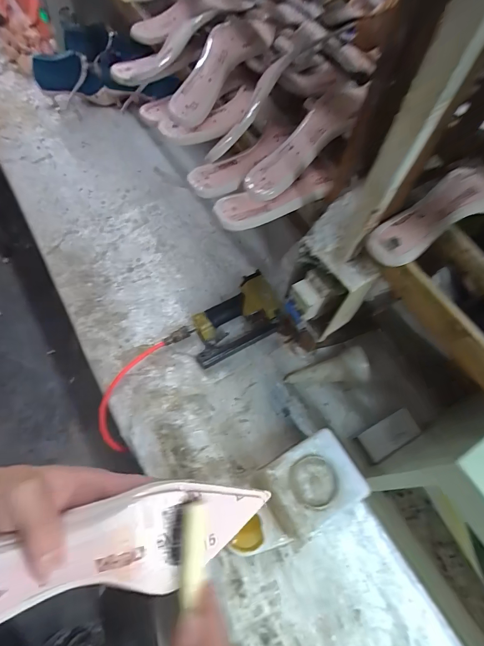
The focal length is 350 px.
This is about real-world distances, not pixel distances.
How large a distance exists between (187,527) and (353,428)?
0.415m

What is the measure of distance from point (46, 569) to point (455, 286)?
0.753 m

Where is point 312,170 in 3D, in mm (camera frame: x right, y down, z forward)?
(89, -192, 436)

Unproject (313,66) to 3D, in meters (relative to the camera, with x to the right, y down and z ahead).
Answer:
(0.116, -0.417, 0.565)

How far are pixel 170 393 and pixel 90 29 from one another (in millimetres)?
964

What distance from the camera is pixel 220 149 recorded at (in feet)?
1.467

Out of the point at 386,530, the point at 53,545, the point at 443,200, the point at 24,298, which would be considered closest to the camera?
the point at 53,545

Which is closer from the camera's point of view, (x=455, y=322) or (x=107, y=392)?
(x=455, y=322)

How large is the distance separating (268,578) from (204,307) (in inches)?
18.24

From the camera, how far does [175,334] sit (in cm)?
64.7

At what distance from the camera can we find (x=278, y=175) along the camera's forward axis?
0.426 metres

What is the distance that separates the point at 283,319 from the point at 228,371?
0.147 m

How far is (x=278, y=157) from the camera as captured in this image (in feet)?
1.421

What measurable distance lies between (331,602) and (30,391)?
1205 mm

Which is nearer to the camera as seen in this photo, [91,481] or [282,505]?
[91,481]

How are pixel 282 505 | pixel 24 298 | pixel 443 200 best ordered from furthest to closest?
pixel 24 298
pixel 282 505
pixel 443 200

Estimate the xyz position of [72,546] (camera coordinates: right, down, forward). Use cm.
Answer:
(-11.9, 15.8, 24.5)

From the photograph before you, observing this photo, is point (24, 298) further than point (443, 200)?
Yes

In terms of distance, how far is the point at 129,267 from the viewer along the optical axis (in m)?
0.741

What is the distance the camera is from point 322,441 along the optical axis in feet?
1.597

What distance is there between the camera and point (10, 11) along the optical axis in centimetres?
105.8

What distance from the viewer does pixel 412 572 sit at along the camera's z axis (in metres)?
0.509

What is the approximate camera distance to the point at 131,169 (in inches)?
33.33
